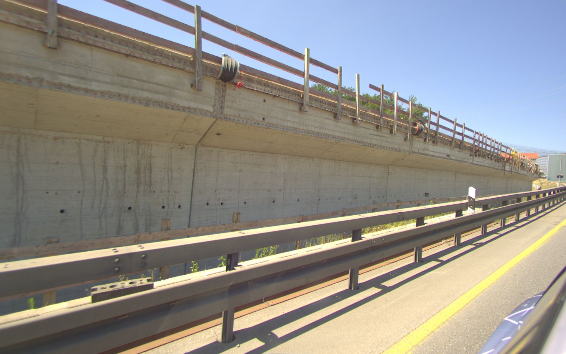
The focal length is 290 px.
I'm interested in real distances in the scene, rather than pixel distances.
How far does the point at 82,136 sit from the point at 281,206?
5717 millimetres

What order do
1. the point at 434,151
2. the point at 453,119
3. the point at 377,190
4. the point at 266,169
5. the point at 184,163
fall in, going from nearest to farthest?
the point at 184,163
the point at 266,169
the point at 377,190
the point at 434,151
the point at 453,119

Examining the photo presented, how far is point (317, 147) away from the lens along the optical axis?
389 inches

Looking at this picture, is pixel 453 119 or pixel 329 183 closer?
pixel 329 183

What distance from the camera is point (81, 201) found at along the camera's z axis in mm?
5933

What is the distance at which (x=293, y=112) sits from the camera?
27.4 ft

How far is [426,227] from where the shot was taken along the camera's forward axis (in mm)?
8582

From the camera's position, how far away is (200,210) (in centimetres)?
762

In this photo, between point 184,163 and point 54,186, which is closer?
point 54,186

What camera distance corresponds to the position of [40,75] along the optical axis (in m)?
4.65

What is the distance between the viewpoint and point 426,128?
1445cm

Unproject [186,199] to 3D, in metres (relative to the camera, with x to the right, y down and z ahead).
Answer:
(-2.34, 0.64, 7.38)

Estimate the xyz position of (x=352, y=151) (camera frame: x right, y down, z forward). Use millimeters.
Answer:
(2791, -810, 11196)

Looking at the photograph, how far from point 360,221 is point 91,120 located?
10365 millimetres

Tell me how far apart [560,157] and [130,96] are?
2865 centimetres

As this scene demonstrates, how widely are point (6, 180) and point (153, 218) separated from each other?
2.68 m

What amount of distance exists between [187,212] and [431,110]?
12.6 meters

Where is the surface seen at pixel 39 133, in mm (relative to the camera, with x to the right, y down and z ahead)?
(-4459, -716, 5456)

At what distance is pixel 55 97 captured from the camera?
4.93 m

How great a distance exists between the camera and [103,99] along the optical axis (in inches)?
207

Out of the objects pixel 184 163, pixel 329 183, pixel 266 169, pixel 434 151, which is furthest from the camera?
pixel 434 151

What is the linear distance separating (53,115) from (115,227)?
2437mm

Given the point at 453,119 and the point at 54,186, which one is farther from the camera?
the point at 453,119
